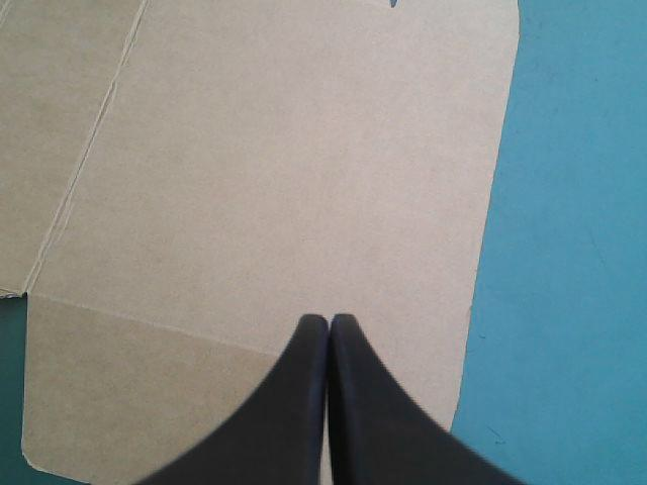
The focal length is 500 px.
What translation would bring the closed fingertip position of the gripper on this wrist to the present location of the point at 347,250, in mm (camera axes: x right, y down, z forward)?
(16, -11, 218)

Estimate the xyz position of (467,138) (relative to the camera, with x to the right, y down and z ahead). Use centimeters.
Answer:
(10.6, -5.9, 36.7)

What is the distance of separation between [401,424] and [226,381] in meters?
0.260

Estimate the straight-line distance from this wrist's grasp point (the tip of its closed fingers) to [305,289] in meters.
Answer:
0.211

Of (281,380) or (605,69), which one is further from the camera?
(605,69)

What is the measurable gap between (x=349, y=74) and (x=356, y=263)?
144 millimetres

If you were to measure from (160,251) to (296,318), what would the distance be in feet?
0.332

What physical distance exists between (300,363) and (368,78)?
31.4cm

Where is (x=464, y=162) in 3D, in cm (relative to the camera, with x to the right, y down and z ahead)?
(10.3, -4.1, 36.2)

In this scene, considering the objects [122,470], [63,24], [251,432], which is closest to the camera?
[251,432]

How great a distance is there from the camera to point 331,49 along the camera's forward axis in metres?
0.380

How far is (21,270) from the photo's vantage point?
32.4 centimetres

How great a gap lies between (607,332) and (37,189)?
0.393 m

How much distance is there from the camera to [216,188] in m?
0.347

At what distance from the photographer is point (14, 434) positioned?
0.300 meters

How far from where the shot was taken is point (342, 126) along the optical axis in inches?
14.33

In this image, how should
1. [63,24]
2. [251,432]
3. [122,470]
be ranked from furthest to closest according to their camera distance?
[63,24], [122,470], [251,432]

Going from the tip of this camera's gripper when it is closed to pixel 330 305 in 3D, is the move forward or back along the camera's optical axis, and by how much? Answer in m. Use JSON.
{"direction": "forward", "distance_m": 0.208}

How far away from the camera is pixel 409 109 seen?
370mm

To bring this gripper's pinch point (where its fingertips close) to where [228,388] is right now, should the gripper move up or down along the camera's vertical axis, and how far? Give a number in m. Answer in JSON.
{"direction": "down", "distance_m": 0.074}

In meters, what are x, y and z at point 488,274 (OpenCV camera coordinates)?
(0.114, 0.038, 0.343)

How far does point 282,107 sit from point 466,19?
162mm

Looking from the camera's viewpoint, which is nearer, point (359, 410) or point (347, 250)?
point (359, 410)

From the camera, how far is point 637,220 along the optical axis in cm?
35.8

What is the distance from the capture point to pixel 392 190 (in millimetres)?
354

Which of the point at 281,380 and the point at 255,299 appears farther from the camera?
the point at 255,299

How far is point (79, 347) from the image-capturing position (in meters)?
0.314
